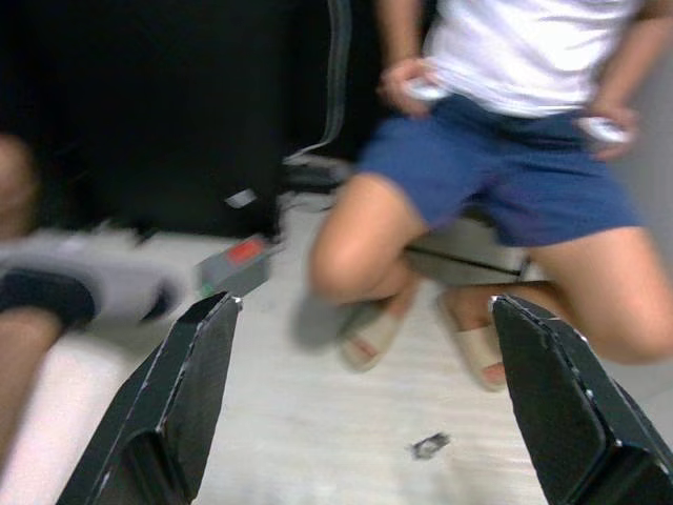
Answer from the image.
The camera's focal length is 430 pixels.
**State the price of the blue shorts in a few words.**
Can't tell from the photo.

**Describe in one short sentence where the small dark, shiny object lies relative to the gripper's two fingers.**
It is on the pale floor, between the gripper's two fingers.

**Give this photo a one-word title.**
Gripper

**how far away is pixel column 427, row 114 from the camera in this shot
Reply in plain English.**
0.714 m from the camera.

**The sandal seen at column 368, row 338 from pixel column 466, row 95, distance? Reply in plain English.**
I get 0.515 m.

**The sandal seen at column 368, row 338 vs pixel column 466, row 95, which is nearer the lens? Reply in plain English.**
The closer one is pixel column 466, row 95.

